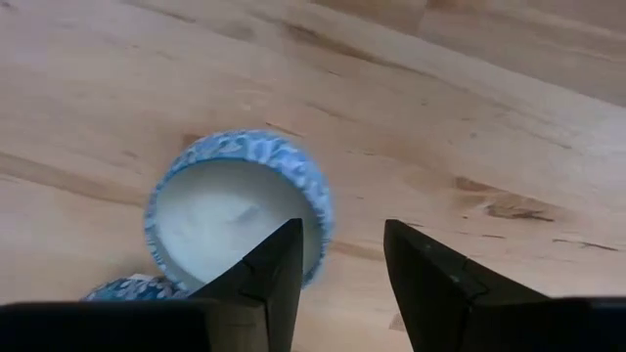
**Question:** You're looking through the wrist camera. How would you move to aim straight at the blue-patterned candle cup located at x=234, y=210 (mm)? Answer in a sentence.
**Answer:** Adjust 40 mm to the left and 7 mm up.

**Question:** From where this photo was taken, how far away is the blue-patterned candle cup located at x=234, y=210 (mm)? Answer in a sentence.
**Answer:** Its depth is about 108 mm.

